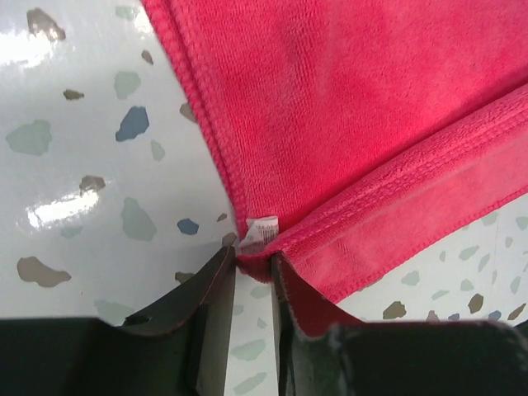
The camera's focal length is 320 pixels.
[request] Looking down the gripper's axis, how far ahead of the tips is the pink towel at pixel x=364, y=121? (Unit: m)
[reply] Around 0.047 m forward.
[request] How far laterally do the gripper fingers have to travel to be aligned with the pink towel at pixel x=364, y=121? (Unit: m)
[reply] Probably 0.053 m to the right.
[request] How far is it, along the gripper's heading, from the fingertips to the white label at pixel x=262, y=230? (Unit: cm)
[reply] The white label at pixel x=262, y=230: 1.0 cm.
